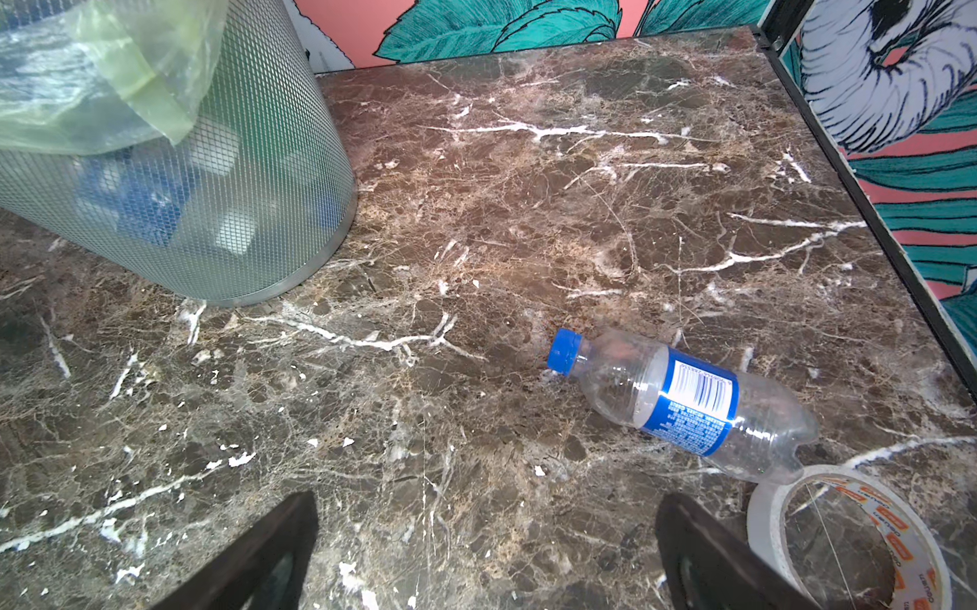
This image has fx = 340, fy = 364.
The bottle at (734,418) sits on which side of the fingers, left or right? right
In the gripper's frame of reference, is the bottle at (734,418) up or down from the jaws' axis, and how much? down 5.2 cm
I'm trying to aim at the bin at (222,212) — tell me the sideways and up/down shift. left 18.4 cm / up 4.0 cm
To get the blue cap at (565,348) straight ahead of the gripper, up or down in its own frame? down
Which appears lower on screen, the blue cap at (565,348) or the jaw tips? the jaw tips
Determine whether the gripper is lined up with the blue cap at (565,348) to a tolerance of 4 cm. no
